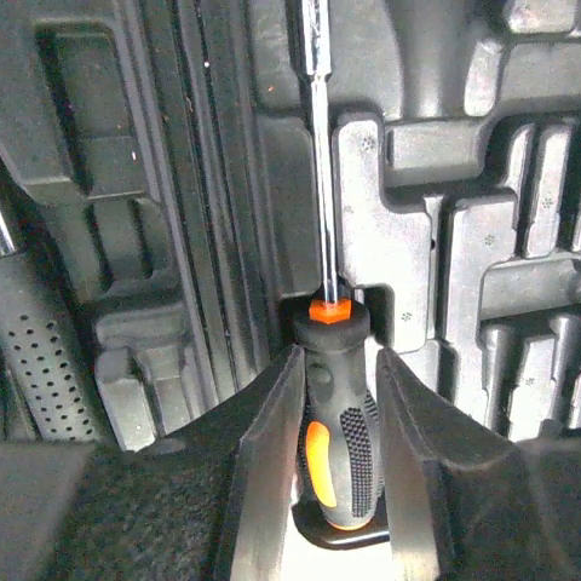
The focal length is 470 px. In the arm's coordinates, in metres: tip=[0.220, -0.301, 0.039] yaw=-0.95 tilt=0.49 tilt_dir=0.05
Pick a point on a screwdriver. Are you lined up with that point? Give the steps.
Screwdriver: at (334, 329)
Where the gripper would land: (337, 355)
Gap right in the picture ≈ 0.000 m
Gap up in the picture ≈ 0.010 m
Picture right, in the arm's axes = (cos(yaw), sin(yaw)) = (cos(-0.95), sin(-0.95)) = (0.582, -0.813)
Picture up, in the arm's axes = (-sin(yaw), cos(yaw)) = (0.813, 0.582)
Move = gap right × picture right + gap up × picture up = 0.000 × (0.582, -0.813) + 0.010 × (0.813, 0.582) = (0.008, 0.006) m
Goal = tip + move = (0.220, -0.301) + (0.008, 0.006) = (0.228, -0.295) m
Length of the move = √(0.008² + 0.006²) = 0.010 m
Lined up (within 0.02 m)? 0.010 < 0.02, so yes
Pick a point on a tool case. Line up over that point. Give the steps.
Tool case: at (513, 136)
Where the gripper would land: (337, 355)
Gap right in the picture ≈ 0.058 m
Gap up in the picture ≈ 0.064 m
Picture right, in the arm's axes = (cos(yaw), sin(yaw)) = (cos(-0.95), sin(-0.95)) = (0.582, -0.813)
Picture up, in the arm's axes = (-sin(yaw), cos(yaw)) = (0.813, 0.582)
Move = gap right × picture right + gap up × picture up = 0.058 × (0.582, -0.813) + 0.064 × (0.813, 0.582) = (0.086, -0.010) m
Goal = tip + move = (0.220, -0.301) + (0.086, -0.010) = (0.306, -0.311) m
Length of the move = √(0.086² + (-0.010)²) = 0.087 m
Lined up before the move (within 0.02 m)? 0.087 ≥ 0.02, so no
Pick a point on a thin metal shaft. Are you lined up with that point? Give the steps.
Thin metal shaft: at (315, 18)
Where the gripper would land: (337, 355)
Gap right in the picture ≈ -0.003 m
Gap up in the picture ≈ 0.093 m
Picture right, in the arm's axes = (cos(yaw), sin(yaw)) = (cos(-0.95), sin(-0.95)) = (0.582, -0.813)
Picture up, in the arm's axes = (-sin(yaw), cos(yaw)) = (0.813, 0.582)
Move = gap right × picture right + gap up × picture up = -0.003 × (0.582, -0.813) + 0.093 × (0.813, 0.582) = (0.074, 0.057) m
Goal = tip + move = (0.220, -0.301) + (0.074, 0.057) = (0.294, -0.244) m
Length of the move = √(0.074² + 0.057²) = 0.093 m
Lined up (within 0.02 m)? 0.093 ≥ 0.02, so no
